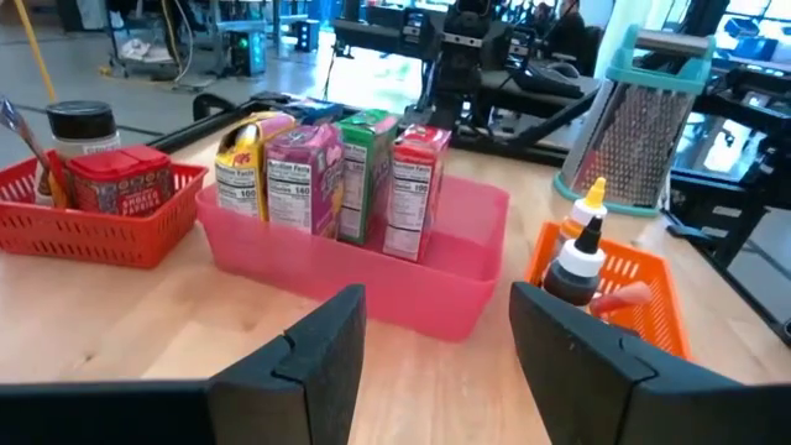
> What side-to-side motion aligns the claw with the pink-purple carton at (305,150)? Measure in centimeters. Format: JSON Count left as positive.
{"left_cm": 8.1}
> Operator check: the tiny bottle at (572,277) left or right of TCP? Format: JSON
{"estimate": "right"}
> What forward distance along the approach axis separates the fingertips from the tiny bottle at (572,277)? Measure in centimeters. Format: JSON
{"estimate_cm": 15.1}
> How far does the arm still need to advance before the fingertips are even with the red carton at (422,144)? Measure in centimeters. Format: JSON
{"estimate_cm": 25.5}
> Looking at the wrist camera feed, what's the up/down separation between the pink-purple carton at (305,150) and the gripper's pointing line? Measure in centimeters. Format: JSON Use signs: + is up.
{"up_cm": 0.6}
